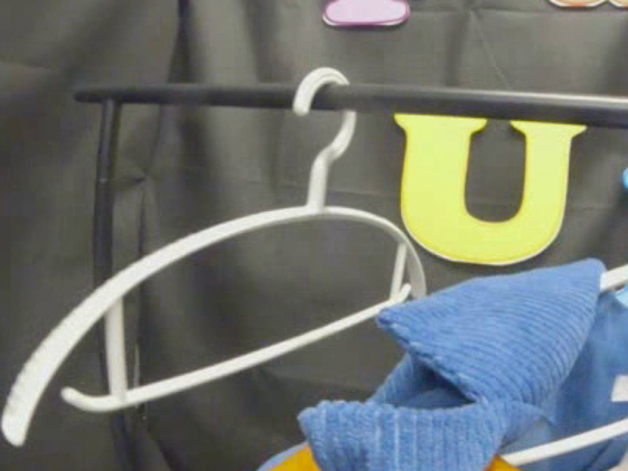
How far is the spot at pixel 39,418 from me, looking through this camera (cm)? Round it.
87 cm

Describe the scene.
A dark rack stands in front of black fabric, with a white plastic hanger hooked over its bar. A blue ribbed garment is at the lower right, partly on another white hanger. A yellow letter U and parts of other colourful shapes show against the backdrop.

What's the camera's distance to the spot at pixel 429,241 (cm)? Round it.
83 cm

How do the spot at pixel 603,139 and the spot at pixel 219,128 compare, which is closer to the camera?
The spot at pixel 603,139

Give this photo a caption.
A clothes rack with a white hanger and blue ribbed clothing in front of a black backdrop.

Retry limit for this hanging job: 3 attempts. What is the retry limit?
3 attempts

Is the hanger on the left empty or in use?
Empty

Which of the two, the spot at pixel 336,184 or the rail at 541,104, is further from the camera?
The spot at pixel 336,184

